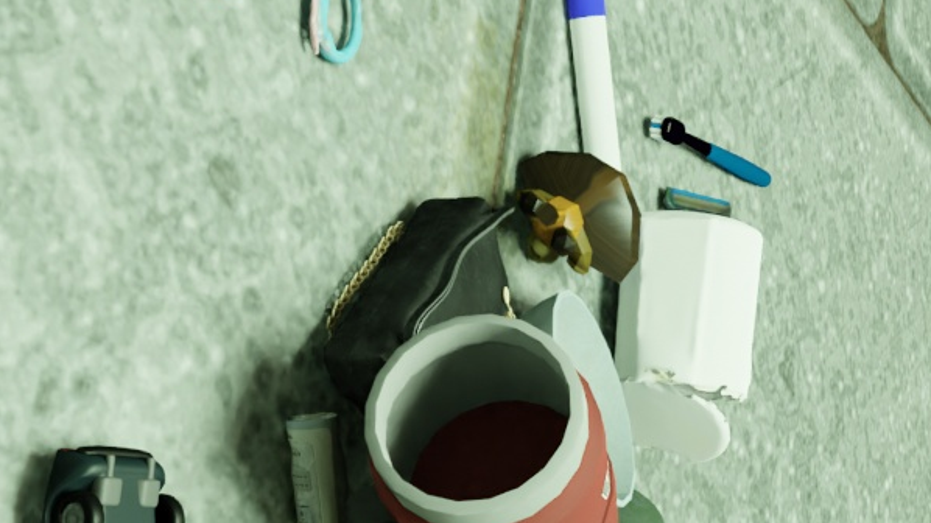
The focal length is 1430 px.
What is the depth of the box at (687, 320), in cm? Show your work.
Edges: (694, 211), (673, 455)
True size ≈ 13.2 cm
Apparent size = √((694 - 673)² + (455 - 211)²) = 245 px
Depth = focal length × true size / apparent size = 1430 × 13.2 / 245 = 77.0 cm
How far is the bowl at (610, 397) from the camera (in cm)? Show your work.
Edges: (530, 307), (632, 498)
True size ≈ 10.4 cm
Apparent size = √((632 - 530)² + (498 - 307)²) = 217 px
Depth = focal length × true size / apparent size = 1430 × 10.4 / 217 = 68.5 cm
